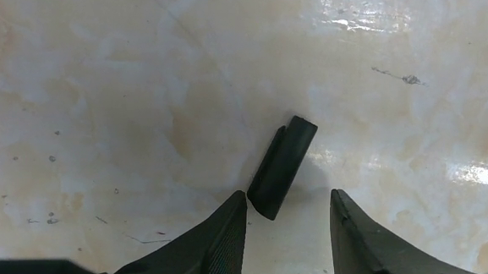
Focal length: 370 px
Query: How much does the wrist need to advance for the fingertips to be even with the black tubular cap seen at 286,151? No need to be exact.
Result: 1 cm.
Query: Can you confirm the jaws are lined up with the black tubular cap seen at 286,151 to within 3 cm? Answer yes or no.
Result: yes
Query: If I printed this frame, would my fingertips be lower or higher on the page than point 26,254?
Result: Higher.
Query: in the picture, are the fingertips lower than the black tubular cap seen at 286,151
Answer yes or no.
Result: Yes.
